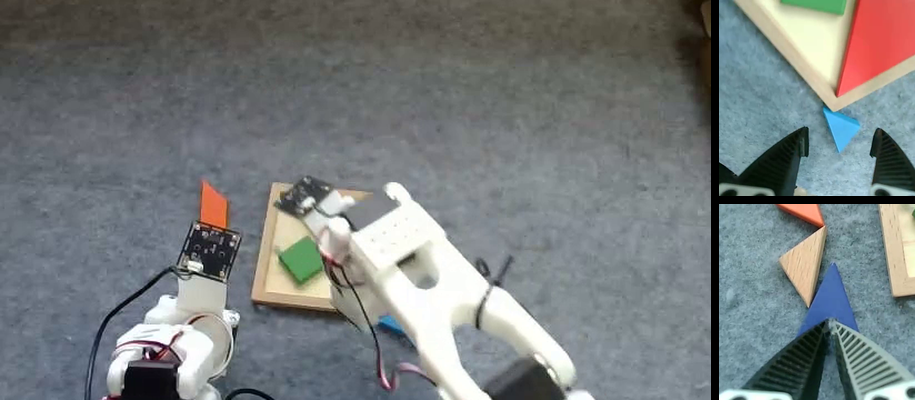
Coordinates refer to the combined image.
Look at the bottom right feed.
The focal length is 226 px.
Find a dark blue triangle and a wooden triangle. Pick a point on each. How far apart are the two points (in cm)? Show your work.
Dark blue triangle: pixel (831, 298), depth ~ 12.9 cm
Wooden triangle: pixel (805, 266), depth ~ 13.1 cm
Difference across the image ~ 2.4 cm
Depth difference = 13.1 - 12.9 = 0.2 cm
Total distance = sqrt(difference across the image**2 + depth difference**2) = sqrt(2.4**2 + 0.2**2) = 2.4 cm
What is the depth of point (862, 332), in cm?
13.4
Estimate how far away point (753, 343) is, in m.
0.142
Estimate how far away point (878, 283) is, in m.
0.134
